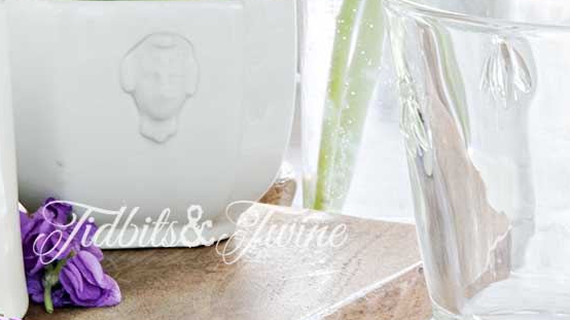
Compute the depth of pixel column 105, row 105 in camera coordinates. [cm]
100.7

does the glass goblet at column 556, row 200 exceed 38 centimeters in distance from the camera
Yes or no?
Yes.

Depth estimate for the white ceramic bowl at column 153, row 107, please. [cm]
101.0

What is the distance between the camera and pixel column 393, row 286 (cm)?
97.7

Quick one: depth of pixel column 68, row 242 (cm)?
95.9

